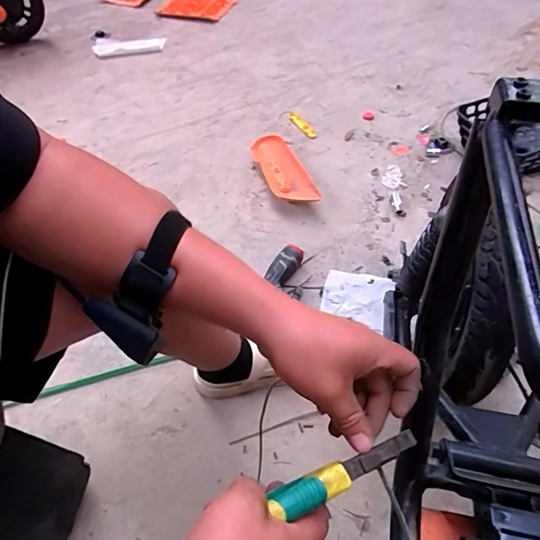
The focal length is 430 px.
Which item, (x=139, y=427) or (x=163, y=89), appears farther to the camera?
(x=163, y=89)

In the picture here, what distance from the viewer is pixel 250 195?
126.8 cm

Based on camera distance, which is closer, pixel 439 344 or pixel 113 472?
pixel 439 344

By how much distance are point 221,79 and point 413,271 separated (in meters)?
1.38

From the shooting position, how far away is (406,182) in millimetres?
1268

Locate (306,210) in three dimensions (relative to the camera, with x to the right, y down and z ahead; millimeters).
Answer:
(104, -168, 1205)

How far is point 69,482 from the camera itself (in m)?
0.70

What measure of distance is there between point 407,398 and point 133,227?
25.7 cm

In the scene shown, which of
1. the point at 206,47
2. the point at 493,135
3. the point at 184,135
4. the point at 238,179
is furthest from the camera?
the point at 206,47

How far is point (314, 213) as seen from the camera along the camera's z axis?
120.0 centimetres

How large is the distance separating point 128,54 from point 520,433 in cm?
204.4

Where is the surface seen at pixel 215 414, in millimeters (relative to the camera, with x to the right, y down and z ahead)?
(-109, 289, 856)

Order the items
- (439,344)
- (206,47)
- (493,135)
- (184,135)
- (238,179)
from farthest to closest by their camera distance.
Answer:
(206,47) → (184,135) → (238,179) → (439,344) → (493,135)

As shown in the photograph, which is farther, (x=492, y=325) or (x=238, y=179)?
(x=238, y=179)

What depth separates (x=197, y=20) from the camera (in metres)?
2.04

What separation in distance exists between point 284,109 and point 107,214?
1.31m

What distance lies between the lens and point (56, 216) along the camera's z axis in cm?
32.4

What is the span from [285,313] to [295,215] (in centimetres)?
89.9

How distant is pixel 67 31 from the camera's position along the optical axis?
6.980ft

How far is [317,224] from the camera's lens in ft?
3.88

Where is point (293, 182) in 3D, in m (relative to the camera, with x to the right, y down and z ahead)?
(0.070, -0.259, 1.259)

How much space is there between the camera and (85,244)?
1.075 ft

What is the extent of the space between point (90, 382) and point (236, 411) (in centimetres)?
33.2
